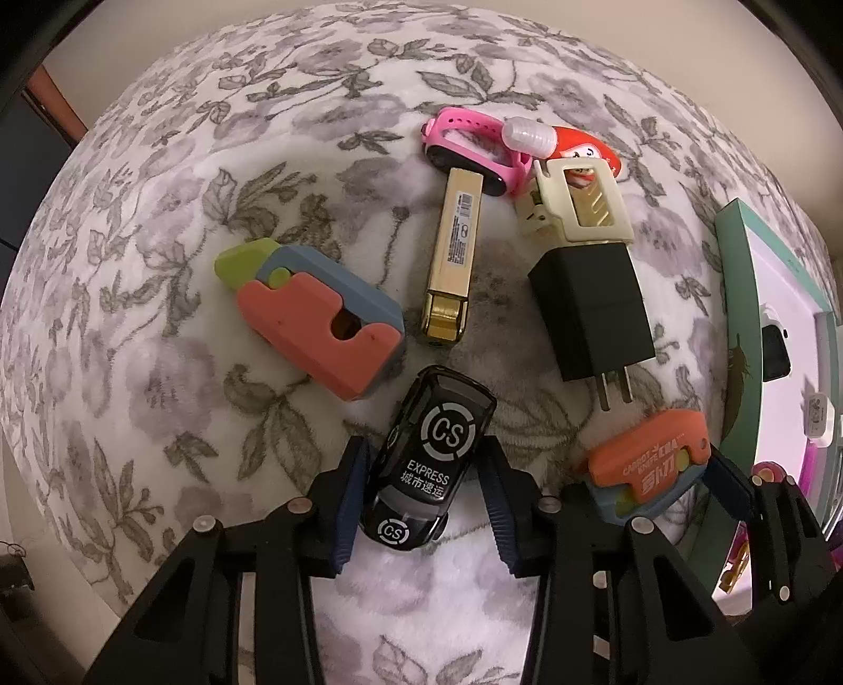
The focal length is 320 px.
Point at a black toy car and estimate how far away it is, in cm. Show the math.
Location: (446, 412)
Endpoints: (384, 442), (462, 476)
Size in the image = sqrt((462 - 384)**2 + (476 - 442)**2) = 85 px
Physical size ~ 2.9 cm
Depth = focal length * physical size / size in the image = 320 * 2.9 / 85 = 10.9 cm
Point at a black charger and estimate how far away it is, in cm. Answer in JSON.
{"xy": [586, 291], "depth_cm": 10.9}
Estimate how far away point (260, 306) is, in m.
0.118
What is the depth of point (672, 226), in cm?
14.7
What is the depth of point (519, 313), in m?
0.137
